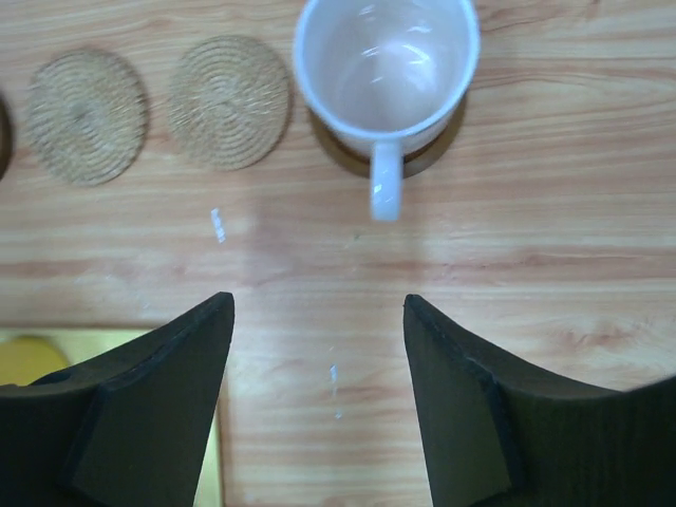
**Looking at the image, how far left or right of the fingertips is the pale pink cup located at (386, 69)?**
Something like 4.2 cm to the right.

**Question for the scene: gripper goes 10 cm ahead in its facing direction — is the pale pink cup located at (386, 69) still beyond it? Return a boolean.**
True

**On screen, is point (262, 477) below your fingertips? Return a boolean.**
True.

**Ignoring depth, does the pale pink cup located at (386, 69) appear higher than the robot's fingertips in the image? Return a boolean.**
True.

